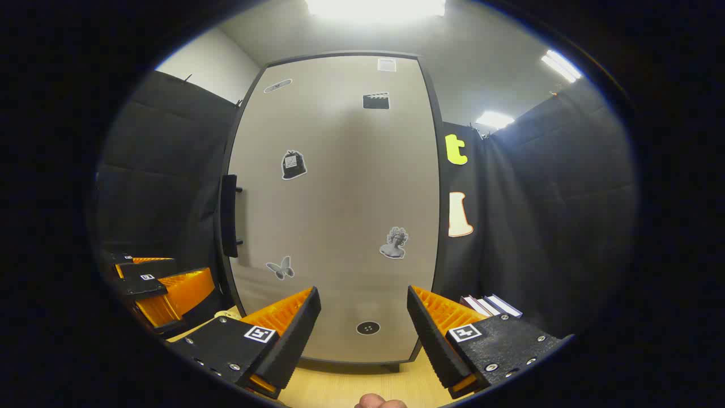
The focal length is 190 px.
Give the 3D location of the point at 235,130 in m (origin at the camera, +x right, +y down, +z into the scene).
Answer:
(-0.249, -0.171, 0.253)

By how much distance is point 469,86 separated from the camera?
1.751 m

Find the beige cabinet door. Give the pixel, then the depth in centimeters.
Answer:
(340, 198), 26.3 centimeters

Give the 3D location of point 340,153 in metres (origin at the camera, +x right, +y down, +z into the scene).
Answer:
(-0.036, -0.095, 0.266)

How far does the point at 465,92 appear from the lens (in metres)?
1.789

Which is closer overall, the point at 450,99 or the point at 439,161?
the point at 439,161

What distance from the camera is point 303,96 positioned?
268mm

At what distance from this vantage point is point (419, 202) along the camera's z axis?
0.263 meters

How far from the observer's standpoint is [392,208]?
0.263 metres

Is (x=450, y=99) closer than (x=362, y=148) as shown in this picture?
No

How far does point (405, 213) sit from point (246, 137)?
0.321 metres

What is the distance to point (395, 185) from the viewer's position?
0.265 meters

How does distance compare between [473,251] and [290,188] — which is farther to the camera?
[473,251]

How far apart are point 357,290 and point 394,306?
7.4cm

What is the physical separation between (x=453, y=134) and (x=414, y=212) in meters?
1.128

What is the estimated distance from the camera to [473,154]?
0.883 m

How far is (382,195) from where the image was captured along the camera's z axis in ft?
0.866

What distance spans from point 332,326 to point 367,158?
334mm

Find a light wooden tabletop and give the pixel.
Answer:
(340,391)
